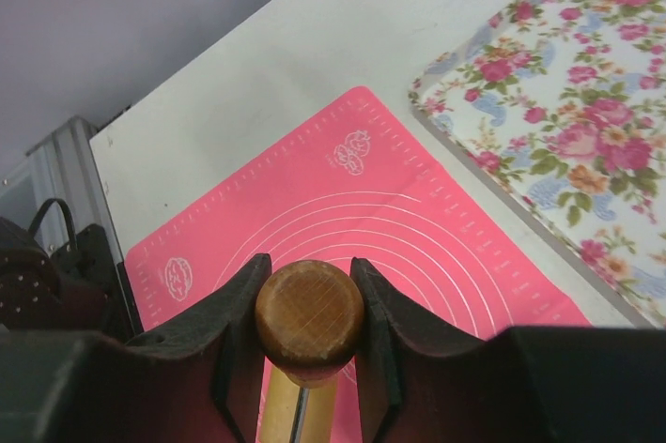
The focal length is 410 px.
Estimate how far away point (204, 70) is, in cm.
49.8
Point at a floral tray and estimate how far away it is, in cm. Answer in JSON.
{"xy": [574, 96], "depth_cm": 31.8}
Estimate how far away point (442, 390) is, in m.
0.049
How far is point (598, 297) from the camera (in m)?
0.264
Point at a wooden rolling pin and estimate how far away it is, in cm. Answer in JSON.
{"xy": [308, 304], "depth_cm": 9.6}
